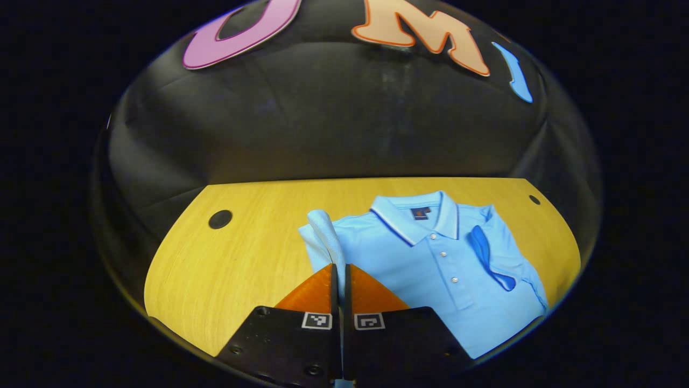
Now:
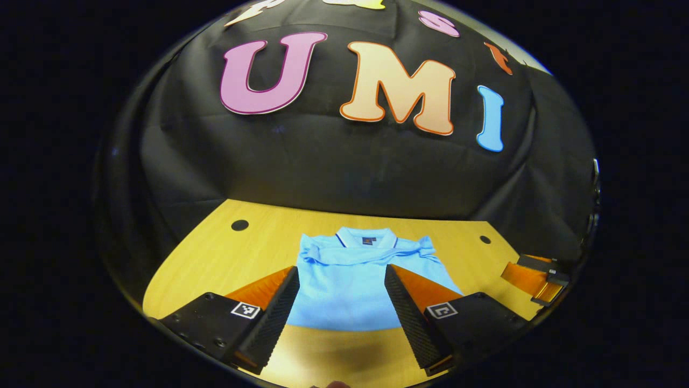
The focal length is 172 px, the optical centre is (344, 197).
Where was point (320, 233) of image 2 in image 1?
[342, 211]
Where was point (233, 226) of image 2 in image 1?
[212, 222]
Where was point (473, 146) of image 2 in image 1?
[511, 93]
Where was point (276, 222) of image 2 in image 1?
[275, 205]
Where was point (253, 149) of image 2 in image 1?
[227, 105]
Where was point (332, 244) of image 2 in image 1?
[370, 226]
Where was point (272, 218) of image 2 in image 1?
[265, 200]
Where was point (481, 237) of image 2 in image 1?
[530, 197]
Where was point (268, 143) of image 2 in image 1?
[248, 90]
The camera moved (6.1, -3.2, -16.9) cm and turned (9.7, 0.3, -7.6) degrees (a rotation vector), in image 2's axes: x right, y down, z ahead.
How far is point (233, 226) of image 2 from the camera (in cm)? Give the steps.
Match in image 1: (212, 222)
Lens distortion: too large to triangulate
Depth: about 40.5 cm
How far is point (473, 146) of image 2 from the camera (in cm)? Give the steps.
Match in image 1: (511, 93)
Lens distortion: too large to triangulate
Depth: about 40.9 cm
